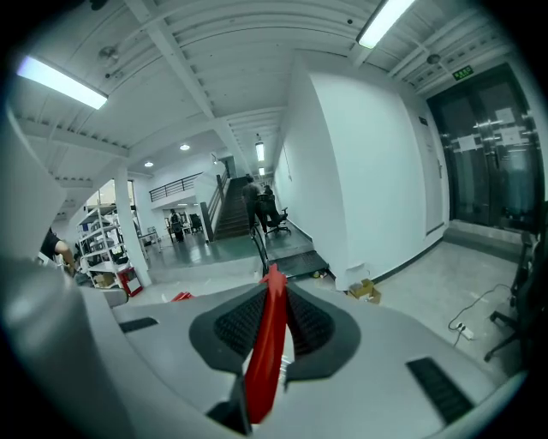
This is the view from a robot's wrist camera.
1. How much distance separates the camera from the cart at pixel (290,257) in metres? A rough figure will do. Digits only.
2.2
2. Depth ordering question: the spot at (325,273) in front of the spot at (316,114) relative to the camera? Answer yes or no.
No
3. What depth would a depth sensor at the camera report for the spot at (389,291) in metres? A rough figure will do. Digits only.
1.1
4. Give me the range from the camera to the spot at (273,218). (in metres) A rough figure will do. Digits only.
3.1
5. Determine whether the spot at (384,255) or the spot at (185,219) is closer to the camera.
spot at (384,255)
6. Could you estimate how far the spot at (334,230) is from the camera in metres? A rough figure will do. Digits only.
1.4
